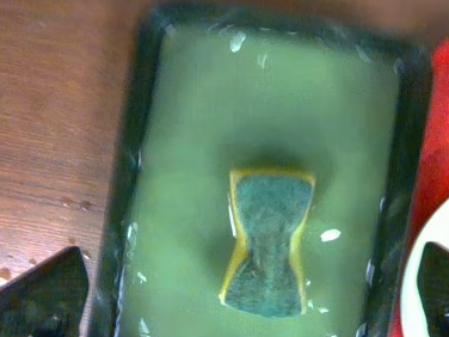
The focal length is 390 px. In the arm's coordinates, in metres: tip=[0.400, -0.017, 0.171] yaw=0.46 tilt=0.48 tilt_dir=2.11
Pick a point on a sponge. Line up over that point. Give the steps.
Sponge: at (271, 192)
Where the gripper would land: (264, 186)
Error right in the picture ≈ 0.004 m
Error up in the picture ≈ -0.004 m
Picture right, in the arm's axes = (cos(yaw), sin(yaw)) = (cos(0.46), sin(0.46)) = (0.896, 0.444)
Picture up, in the arm's axes = (-sin(yaw), cos(yaw)) = (-0.444, 0.896)
Move = error right × picture right + error up × picture up = 0.004 × (0.896, 0.444) + (-0.004) × (-0.444, 0.896) = (0.005, -0.002) m
Target = tip + move = (0.400, -0.017) + (0.005, -0.002) = (0.405, -0.019) m
Length of the move = √(0.005² + (-0.002)²) = 0.005 m
Lined up before moving (within 0.02 m)? 0.005 < 0.02, so yes
